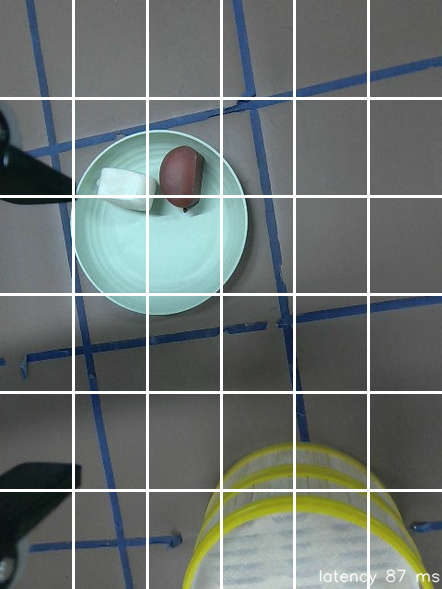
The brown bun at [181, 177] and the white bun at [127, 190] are six centimetres apart.
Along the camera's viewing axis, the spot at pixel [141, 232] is fifty centimetres out.
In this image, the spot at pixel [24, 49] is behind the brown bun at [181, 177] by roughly seven centimetres.
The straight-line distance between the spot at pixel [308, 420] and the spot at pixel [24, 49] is fifty-five centimetres.
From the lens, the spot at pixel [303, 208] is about forty-seven centimetres away.
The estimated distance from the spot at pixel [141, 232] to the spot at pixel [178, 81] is eighteen centimetres.
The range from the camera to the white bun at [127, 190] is forty-five centimetres.
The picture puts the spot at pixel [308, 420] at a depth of forty-eight centimetres.
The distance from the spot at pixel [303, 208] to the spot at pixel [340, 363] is seventeen centimetres.
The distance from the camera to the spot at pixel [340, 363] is forty-seven centimetres.
